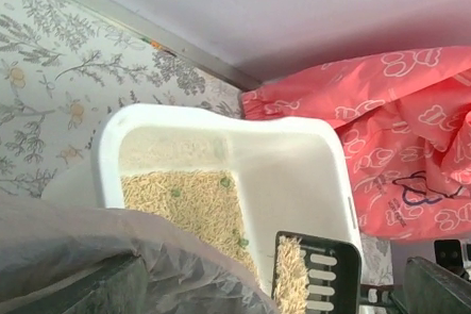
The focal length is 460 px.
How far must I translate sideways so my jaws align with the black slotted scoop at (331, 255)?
Roughly 2.0 inches to the right.
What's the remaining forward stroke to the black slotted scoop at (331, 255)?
6.7 inches from the fingertips.
